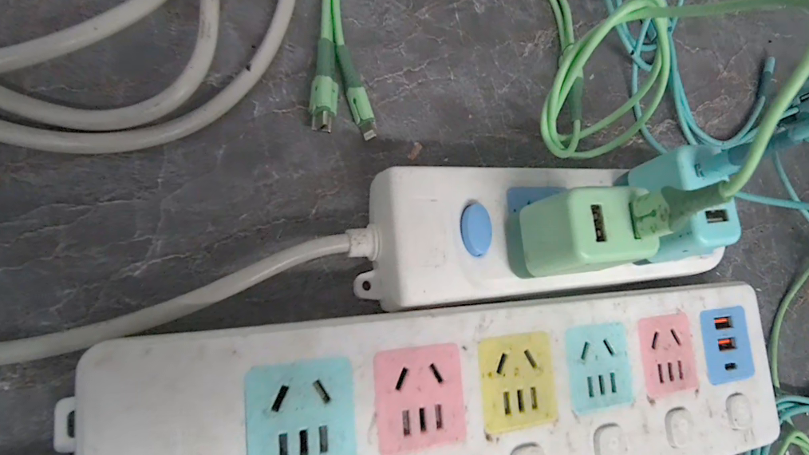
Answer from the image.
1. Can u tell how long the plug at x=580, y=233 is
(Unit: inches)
1.6 in.
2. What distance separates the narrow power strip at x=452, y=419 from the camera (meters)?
0.194 m.
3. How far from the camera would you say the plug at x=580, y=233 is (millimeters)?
182 mm.
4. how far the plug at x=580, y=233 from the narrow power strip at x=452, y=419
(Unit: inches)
3.1 in.
